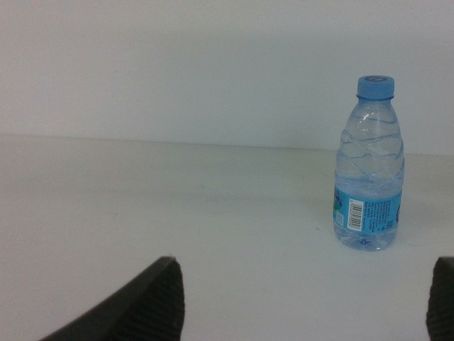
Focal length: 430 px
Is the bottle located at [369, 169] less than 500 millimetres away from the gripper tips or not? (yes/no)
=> Yes.
